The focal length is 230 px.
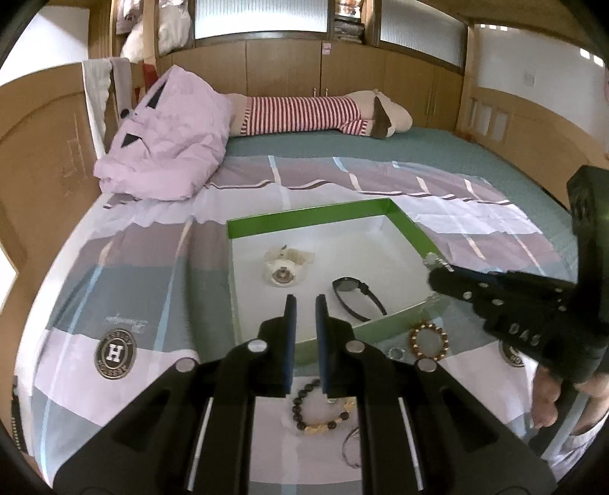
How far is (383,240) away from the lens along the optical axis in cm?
40.3

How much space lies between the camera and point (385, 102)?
89.2cm

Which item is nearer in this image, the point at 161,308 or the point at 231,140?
the point at 161,308

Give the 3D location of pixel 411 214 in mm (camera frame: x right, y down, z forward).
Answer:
(233, -59, 471)

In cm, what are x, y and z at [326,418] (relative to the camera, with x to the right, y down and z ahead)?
(2.3, 18.3, 19.1)

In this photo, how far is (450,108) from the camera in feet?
3.87

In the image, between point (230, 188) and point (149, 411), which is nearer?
point (149, 411)

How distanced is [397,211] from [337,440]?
0.34 metres

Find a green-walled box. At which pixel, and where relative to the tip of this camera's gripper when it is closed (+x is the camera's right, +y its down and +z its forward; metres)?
[305,219], offset (0.001, -0.069, 0.227)

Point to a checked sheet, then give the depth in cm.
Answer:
(114, 267), 32.5 cm

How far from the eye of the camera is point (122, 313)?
26.3cm

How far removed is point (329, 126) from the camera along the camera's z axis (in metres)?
0.94

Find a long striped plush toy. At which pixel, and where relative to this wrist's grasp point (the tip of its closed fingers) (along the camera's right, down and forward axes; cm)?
(316, 112), offset (5.1, -58.9, 77.0)

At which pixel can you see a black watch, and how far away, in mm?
(356,295), 314 mm

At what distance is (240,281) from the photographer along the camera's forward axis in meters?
0.33

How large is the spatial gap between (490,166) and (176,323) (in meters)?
1.30

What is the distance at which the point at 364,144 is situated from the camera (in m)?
0.83

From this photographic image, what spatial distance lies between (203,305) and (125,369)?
0.499 ft

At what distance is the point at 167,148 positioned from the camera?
49.8 centimetres

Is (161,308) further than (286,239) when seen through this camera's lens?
No

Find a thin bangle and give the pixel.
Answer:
(350, 446)

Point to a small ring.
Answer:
(396, 353)

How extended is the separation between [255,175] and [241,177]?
0.04 metres
